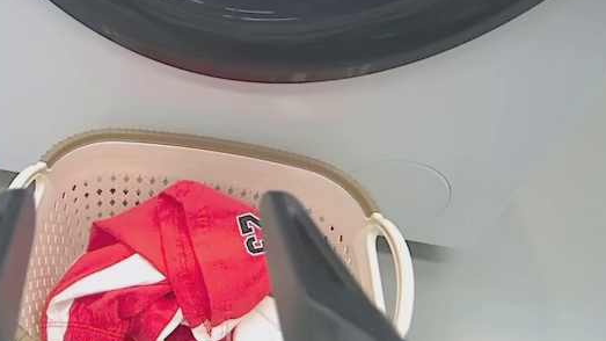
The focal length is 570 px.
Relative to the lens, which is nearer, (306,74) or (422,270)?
(306,74)

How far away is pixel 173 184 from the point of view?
48.6 centimetres

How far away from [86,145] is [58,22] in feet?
0.359

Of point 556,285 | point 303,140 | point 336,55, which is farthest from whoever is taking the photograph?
point 556,285

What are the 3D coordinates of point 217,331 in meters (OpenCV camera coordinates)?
(-0.067, 0.128, 0.454)

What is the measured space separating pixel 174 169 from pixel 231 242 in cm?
9.8

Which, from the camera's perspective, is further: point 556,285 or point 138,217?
point 556,285

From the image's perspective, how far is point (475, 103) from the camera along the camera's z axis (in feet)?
1.716

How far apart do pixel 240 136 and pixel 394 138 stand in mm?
138

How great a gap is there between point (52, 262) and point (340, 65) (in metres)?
0.289

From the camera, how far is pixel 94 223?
1.662 ft

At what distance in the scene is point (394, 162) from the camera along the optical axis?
57.2 cm

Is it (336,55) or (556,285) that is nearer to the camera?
(336,55)

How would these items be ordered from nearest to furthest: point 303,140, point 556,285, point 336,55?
point 336,55 → point 303,140 → point 556,285

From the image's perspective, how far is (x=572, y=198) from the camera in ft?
2.747

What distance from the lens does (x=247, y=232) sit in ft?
1.558

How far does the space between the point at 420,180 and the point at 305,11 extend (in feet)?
0.786

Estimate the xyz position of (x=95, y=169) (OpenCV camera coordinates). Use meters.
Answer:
(-0.185, 0.000, 0.493)

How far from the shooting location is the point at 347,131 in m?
0.542

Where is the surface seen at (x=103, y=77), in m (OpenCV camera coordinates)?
(-0.177, -0.084, 0.489)

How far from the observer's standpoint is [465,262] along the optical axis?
70.6cm

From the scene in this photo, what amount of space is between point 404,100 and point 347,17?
126mm

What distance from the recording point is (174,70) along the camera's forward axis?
48.4cm
